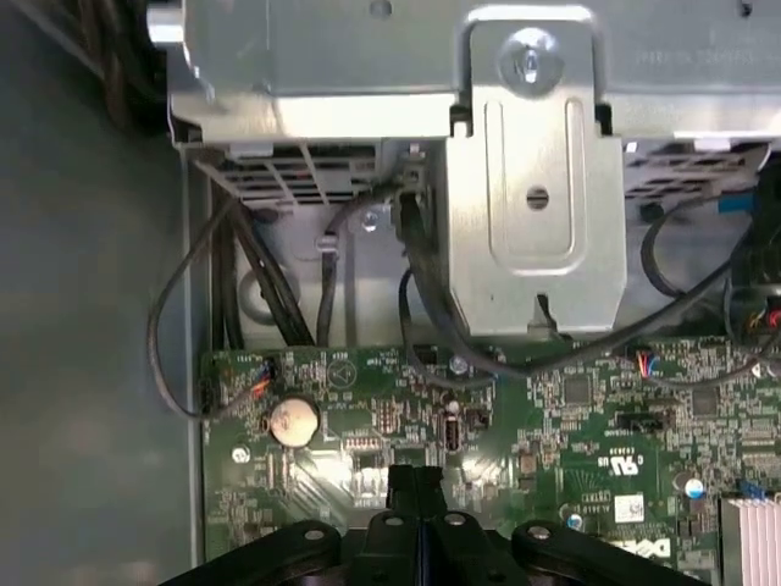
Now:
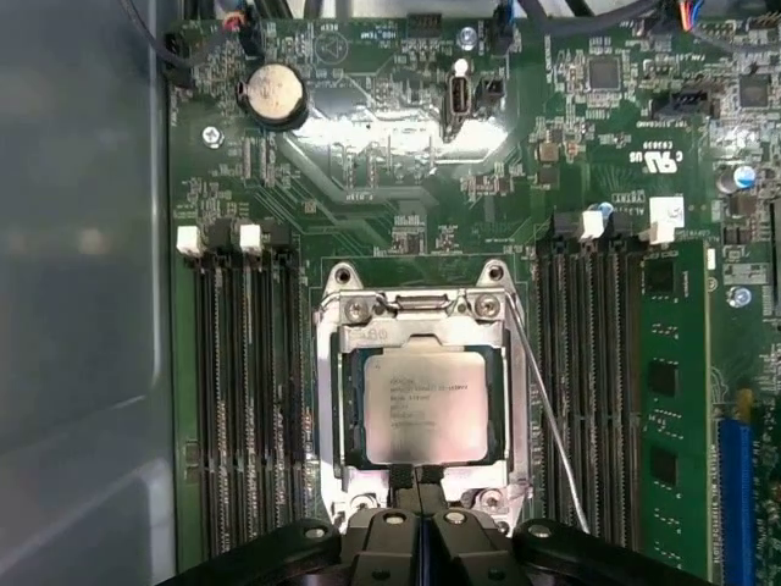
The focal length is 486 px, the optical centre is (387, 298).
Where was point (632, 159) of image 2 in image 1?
[600, 463]
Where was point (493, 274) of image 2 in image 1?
hidden
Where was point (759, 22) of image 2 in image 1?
[709, 341]
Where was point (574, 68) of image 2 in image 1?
[551, 386]
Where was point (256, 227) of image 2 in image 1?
hidden
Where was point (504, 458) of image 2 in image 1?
out of view
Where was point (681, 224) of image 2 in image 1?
[641, 518]
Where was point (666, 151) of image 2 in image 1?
[629, 456]
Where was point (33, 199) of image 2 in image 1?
out of view
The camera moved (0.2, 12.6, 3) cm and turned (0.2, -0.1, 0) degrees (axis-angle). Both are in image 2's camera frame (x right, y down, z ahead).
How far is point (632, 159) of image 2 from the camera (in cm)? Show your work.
Match in image 1: (600, 463)
Lens distortion: small
Corrected for the turn = (600, 463) rotated by (-0.2, 0.1, 0) degrees = (601, 465)
Shift in y = 465 - 159 = 306 px
Pixels from centre = 465 - 298 = 167 px
Depth = (focal length · move down - pixels from centre · move ahead) / shift = (486 · 12.6 - 167 · 3) / 306 = (6123.6 - 501) / 306 = 5622.6 / 306 = 18.4 cm
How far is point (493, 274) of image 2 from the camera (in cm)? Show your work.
Match in image 1: hidden, so can't triangulate
Estimated depth ≈ 18.0 cm
